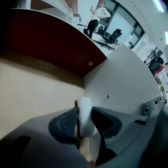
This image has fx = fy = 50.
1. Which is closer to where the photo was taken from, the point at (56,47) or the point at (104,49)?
the point at (56,47)
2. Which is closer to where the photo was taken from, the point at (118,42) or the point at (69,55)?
the point at (69,55)
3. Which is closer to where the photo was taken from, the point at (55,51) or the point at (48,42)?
the point at (48,42)
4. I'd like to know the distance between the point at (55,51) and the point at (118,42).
313.2 cm
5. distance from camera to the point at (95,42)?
204.4 cm
